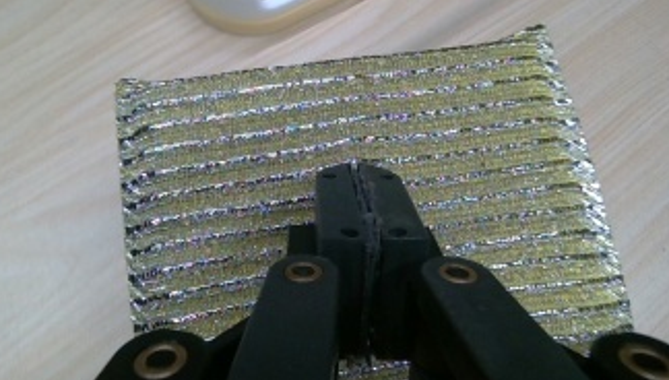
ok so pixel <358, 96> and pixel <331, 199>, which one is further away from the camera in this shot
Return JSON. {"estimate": "pixel <358, 96>"}
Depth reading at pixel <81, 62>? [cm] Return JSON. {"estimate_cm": 20.2}
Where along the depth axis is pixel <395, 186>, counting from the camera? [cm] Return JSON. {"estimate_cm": 9.8}
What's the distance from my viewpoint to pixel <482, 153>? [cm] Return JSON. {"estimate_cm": 12.7}
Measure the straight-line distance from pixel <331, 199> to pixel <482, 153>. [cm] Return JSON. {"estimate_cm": 5.4}
